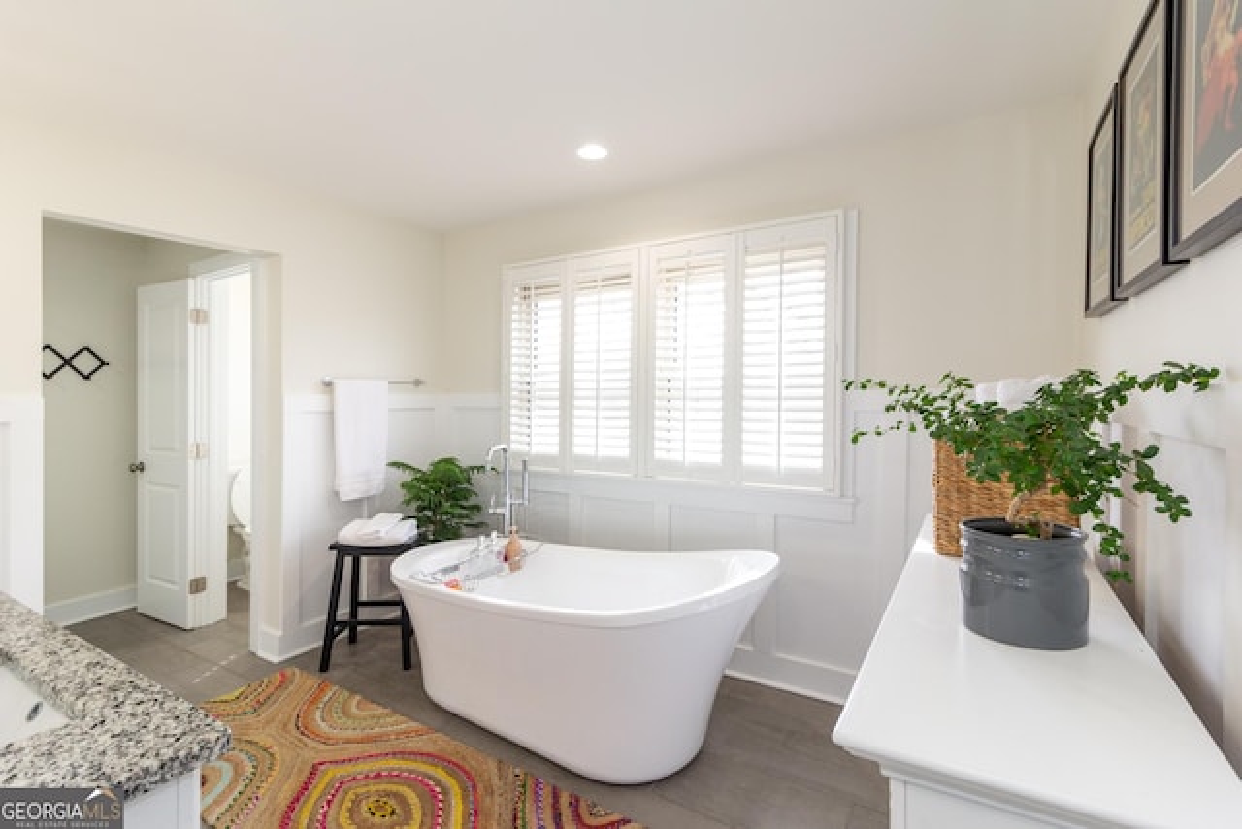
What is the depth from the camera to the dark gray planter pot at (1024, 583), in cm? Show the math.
Edge pixels: (1024, 524), (1024, 648)
True size across the view ≈ 20.1 cm
Size in the image = 648 - 524 = 124 px
Focal length ≈ 600 px
Depth = focal length * true size / size in the image = 600 * 20.1 / 124 = 97.3 cm
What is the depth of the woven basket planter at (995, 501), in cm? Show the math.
Edge pixels: (932, 519), (1077, 519)
True size across the view ≈ 37.2 cm
Size in the image = 1077 - 932 = 145 px
Depth = focal length * true size / size in the image = 600 * 37.2 / 145 = 153.9 cm
